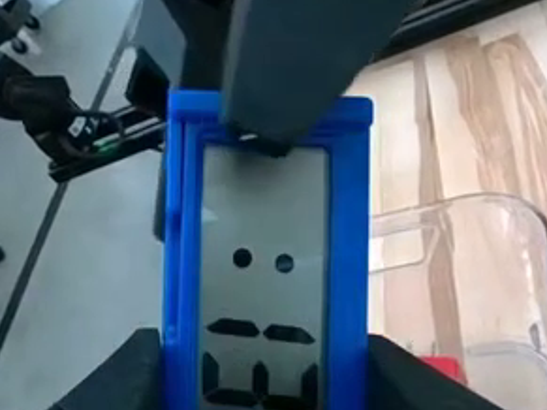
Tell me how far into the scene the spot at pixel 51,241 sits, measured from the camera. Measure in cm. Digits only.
236.4
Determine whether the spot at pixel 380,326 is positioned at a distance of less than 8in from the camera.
No
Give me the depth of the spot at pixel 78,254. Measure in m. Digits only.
2.216
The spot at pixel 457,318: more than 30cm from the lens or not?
Yes
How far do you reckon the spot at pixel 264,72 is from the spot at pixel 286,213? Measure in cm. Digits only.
2.3
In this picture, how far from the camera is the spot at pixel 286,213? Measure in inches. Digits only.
4.0
